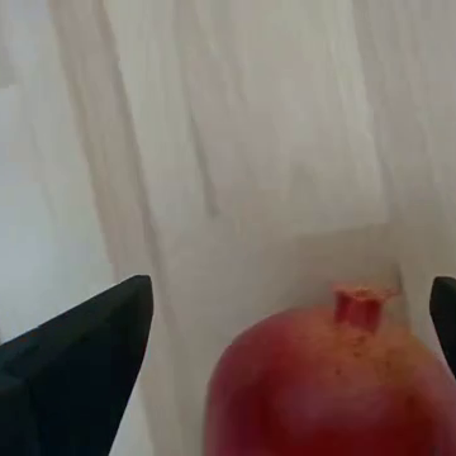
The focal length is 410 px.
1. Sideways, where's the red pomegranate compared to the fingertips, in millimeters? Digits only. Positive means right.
9
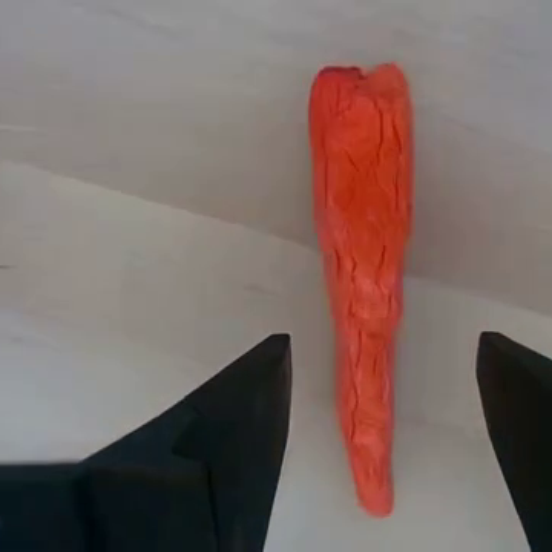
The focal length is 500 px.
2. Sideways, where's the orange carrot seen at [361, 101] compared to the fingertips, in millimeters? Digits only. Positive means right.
-6
